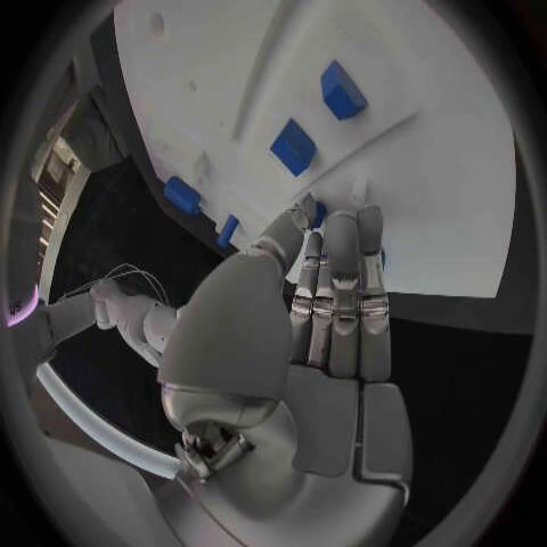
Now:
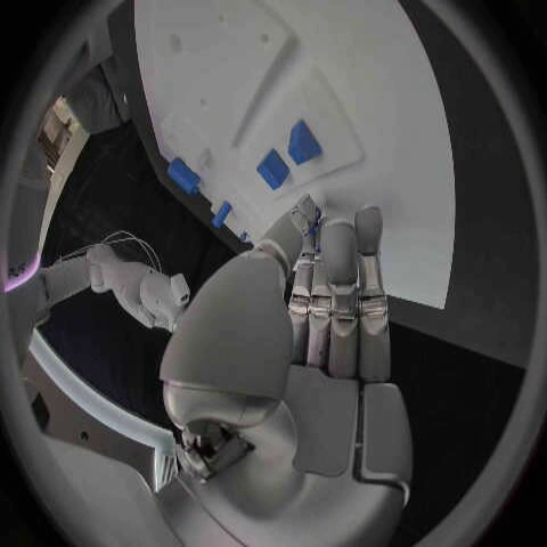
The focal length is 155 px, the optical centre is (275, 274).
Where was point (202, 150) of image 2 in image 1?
[198, 157]
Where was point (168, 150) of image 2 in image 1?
[162, 168]
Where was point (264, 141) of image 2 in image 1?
[276, 117]
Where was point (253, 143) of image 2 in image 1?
[260, 122]
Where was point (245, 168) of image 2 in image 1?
[251, 164]
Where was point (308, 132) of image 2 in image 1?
[345, 76]
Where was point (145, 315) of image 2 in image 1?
[151, 353]
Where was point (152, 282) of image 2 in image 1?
[157, 316]
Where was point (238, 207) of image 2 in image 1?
[245, 219]
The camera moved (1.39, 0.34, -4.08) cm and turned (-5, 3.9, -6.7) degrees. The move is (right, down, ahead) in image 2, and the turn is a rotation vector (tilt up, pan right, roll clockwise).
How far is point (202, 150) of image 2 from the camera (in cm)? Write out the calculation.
Same point in image 1: (198, 157)
Lens distortion: too large to triangulate
Estimated depth ≈ 15.6 cm
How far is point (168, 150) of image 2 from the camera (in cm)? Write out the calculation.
Same point in image 1: (162, 168)
Lens distortion: too large to triangulate
Estimated depth ≈ 22.7 cm
